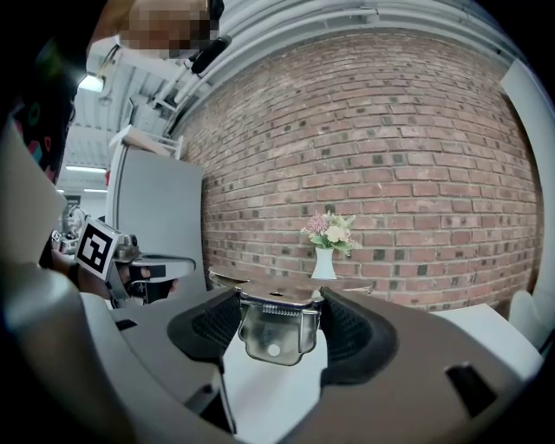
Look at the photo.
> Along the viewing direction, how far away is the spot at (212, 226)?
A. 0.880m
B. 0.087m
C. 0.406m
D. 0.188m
A
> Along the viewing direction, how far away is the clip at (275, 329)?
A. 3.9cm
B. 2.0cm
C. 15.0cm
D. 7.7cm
D
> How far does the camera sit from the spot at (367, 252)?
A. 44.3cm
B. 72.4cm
A
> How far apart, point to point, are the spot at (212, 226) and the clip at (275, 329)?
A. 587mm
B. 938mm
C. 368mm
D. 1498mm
B
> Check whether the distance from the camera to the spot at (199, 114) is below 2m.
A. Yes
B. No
A
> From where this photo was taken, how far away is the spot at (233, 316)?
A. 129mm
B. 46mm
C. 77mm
C
